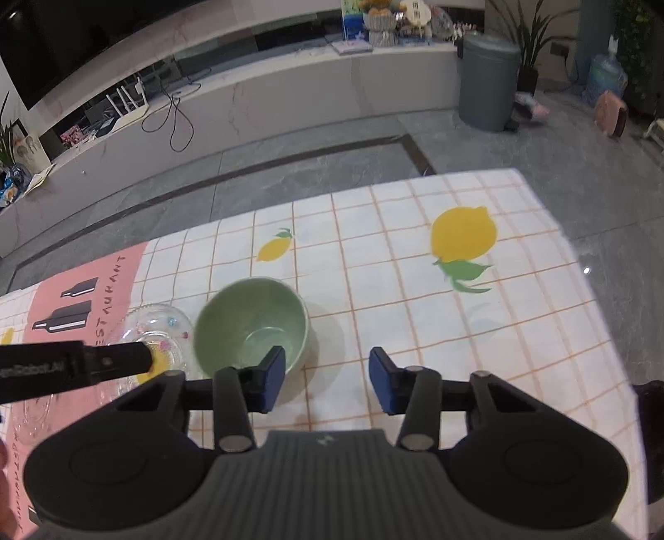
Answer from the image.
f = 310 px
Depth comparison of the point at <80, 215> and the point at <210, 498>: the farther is the point at <80, 215>.
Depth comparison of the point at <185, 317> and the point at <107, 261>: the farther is the point at <107, 261>.
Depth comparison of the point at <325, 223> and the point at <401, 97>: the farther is the point at <401, 97>.
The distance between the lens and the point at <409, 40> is 100.6 centimeters.
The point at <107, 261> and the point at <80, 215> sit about 136.9 centimeters from each other.
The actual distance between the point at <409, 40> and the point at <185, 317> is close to 137.1 centimeters.
